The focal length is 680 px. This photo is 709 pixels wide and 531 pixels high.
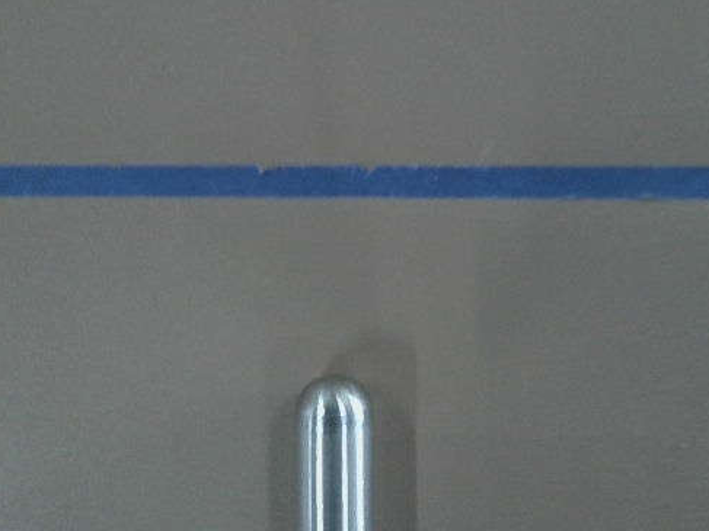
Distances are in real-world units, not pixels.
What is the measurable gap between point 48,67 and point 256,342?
0.11 m

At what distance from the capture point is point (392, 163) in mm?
207

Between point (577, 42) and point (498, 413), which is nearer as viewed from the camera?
point (577, 42)

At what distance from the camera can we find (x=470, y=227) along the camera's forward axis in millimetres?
209

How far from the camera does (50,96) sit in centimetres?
21.0

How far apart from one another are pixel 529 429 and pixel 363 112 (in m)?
0.11

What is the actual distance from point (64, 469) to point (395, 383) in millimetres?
117

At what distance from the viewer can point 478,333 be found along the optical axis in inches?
8.45

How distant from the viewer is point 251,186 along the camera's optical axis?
0.21 m

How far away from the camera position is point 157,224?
215 mm

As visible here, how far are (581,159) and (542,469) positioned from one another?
0.10 meters

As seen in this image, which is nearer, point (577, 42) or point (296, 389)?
point (577, 42)

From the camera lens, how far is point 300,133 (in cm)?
20.8

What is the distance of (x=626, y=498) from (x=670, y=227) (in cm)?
8.9

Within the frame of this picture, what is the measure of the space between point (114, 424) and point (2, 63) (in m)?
0.12

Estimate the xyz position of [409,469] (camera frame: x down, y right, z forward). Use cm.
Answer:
(6.7, 1.8, 22.3)

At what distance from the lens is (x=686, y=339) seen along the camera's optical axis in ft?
0.69

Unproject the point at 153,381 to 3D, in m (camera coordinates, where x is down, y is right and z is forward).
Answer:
(0.038, -0.066, 0.224)

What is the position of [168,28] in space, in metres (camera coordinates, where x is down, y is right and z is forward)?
(-0.072, -0.056, 0.205)

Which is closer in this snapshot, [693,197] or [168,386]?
[693,197]

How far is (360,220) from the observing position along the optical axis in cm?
21.1
